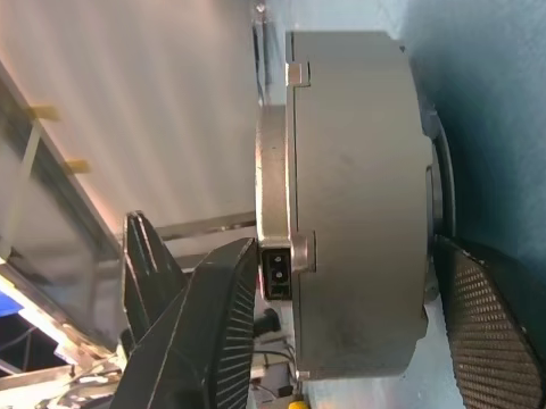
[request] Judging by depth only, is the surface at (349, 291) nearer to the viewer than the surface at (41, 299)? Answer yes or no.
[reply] yes
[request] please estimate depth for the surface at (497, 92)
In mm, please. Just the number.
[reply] 89
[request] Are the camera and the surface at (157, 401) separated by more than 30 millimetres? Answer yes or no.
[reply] yes
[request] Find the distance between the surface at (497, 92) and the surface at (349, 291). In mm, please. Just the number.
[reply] 51
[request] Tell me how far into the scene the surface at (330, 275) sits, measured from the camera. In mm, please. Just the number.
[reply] 91
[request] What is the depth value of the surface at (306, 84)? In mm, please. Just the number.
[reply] 97
